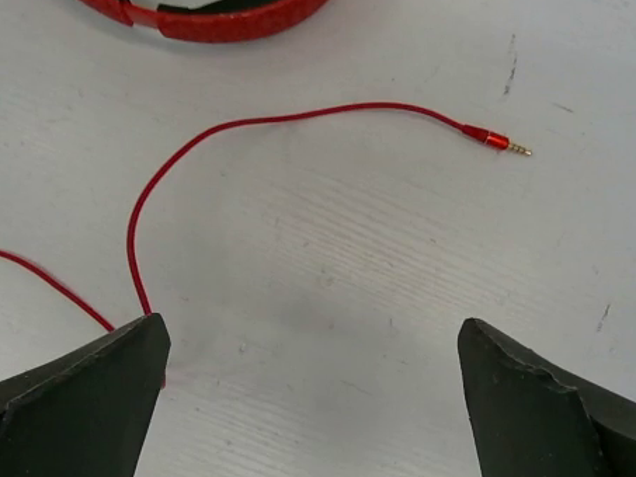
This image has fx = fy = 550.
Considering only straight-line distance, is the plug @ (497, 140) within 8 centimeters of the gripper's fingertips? No.
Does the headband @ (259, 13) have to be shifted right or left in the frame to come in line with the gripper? right
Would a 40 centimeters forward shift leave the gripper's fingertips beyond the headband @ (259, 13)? Yes.
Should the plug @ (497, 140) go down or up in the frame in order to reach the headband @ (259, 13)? up
